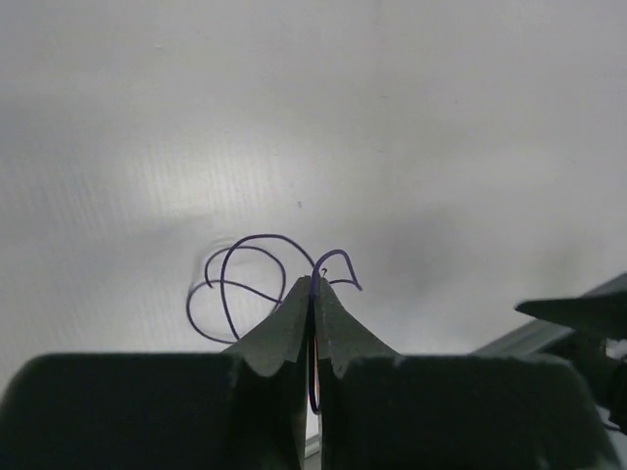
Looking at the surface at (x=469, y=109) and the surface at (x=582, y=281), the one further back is the surface at (x=582, y=281).
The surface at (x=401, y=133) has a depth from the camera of 321mm.
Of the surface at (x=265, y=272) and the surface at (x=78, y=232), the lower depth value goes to the surface at (x=78, y=232).
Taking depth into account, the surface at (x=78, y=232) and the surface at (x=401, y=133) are 252mm apart.
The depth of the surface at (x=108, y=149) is 224mm.
